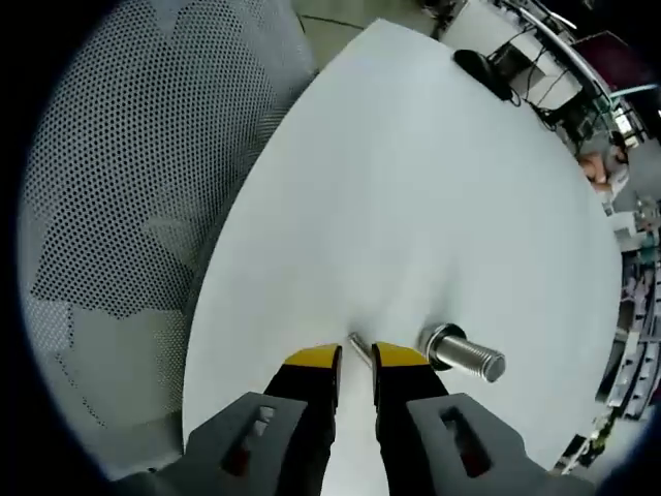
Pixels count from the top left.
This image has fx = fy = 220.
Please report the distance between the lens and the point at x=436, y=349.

0.129 m

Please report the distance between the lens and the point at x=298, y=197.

0.146 m

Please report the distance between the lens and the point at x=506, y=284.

0.167 m

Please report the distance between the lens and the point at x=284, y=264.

0.139 m

